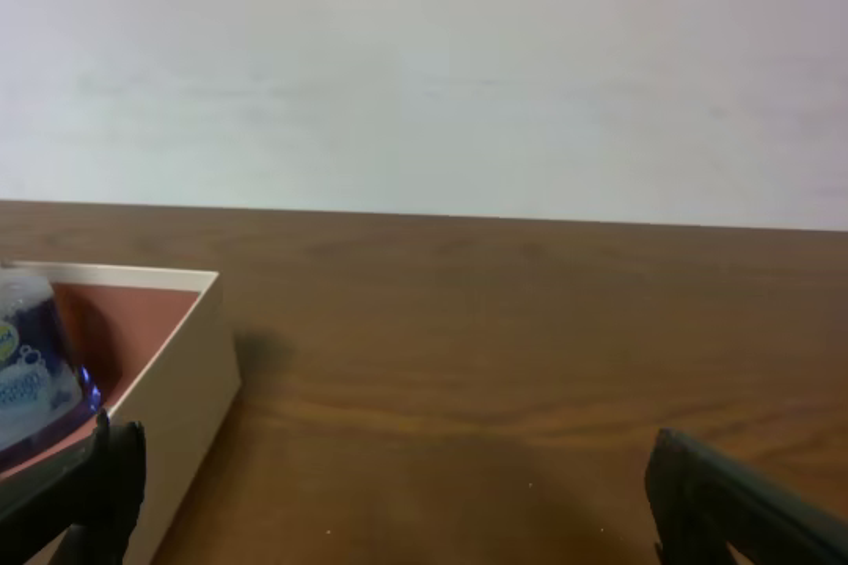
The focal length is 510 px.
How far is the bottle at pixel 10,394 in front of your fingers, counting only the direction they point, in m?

Roughly 0.150 metres.

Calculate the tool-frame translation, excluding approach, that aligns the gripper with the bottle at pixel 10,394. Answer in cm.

21.0 centimetres left / 10.0 centimetres down.

